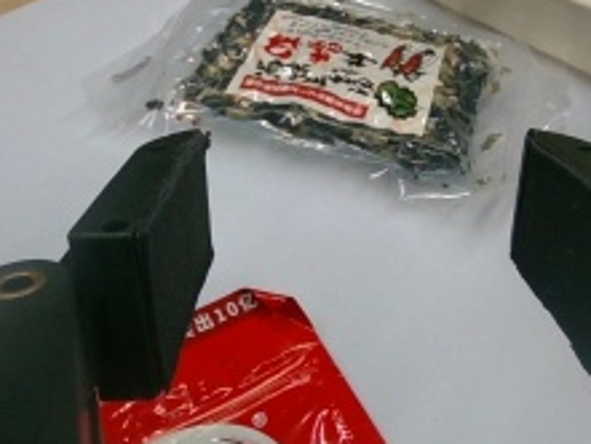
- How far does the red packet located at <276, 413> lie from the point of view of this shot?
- 23.6 cm
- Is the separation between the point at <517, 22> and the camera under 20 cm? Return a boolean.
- false
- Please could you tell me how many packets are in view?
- Two packets
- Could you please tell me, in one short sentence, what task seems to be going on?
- An open gripper seems to be getting ready to pick up a packet.
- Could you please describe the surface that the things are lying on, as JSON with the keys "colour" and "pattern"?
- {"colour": "white", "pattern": "plain"}
